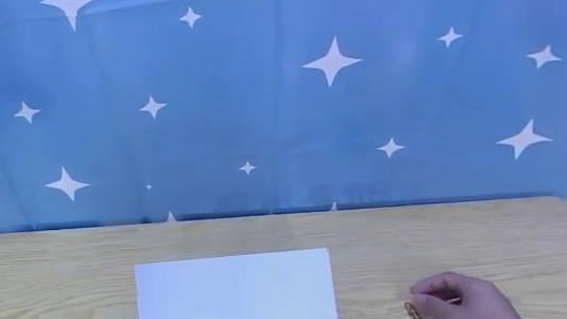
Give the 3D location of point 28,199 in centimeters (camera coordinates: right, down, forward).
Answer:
(-35.4, 6.0, 65.2)

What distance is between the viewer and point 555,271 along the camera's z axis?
68.4 cm

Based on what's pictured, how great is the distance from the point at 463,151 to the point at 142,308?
0.475 meters

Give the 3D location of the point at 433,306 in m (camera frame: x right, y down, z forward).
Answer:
(0.151, 0.170, 0.560)

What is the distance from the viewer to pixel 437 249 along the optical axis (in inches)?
27.41

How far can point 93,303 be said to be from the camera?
589 mm

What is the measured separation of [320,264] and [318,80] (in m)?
0.243

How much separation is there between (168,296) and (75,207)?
0.850 ft

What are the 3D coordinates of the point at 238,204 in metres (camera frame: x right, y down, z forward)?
(-0.065, 0.071, 0.726)

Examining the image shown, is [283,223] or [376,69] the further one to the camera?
[283,223]

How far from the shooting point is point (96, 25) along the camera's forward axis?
1.733 ft

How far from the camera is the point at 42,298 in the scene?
58.4cm

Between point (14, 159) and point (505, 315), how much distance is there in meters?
0.587

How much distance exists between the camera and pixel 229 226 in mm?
731

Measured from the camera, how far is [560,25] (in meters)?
0.638

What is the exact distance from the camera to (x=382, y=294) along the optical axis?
631 mm

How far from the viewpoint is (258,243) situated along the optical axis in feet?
2.262

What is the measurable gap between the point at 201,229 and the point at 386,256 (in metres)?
0.249

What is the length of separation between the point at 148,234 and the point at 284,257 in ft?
0.831
